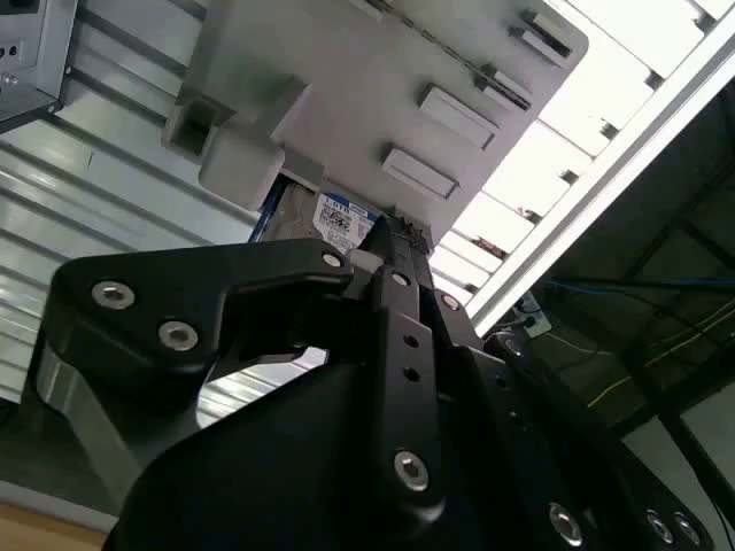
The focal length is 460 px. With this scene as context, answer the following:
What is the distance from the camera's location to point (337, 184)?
13.26 inches

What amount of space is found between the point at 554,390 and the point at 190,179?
0.315 metres

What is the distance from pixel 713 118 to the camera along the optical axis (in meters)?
1.089

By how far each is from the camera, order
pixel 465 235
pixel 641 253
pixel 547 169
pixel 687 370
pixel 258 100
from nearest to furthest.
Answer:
pixel 258 100 → pixel 547 169 → pixel 465 235 → pixel 641 253 → pixel 687 370

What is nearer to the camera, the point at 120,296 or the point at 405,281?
the point at 120,296

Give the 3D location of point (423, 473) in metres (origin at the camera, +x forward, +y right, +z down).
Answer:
(0.064, 0.008, 0.028)

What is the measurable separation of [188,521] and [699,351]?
1.794m

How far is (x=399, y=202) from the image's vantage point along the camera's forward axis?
13.57 inches

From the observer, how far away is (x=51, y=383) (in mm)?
70

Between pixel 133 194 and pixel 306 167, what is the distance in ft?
0.482

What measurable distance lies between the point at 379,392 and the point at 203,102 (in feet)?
0.932

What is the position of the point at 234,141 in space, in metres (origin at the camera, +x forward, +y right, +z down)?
(0.186, -0.053, -0.054)

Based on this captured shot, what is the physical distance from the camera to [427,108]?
11.77 inches

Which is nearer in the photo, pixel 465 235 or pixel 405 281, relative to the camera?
pixel 405 281

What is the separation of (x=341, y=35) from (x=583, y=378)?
5.193ft

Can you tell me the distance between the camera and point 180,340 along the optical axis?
0.069m

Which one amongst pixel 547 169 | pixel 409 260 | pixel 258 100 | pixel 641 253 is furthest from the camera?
pixel 641 253

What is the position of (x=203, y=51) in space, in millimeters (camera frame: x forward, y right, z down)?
(291, -104, -143)

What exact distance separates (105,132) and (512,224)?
31.5 cm

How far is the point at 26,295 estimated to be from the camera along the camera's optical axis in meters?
0.409

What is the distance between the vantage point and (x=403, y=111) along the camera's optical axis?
309mm

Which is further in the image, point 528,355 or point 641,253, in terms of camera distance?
point 641,253

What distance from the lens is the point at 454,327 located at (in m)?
0.117
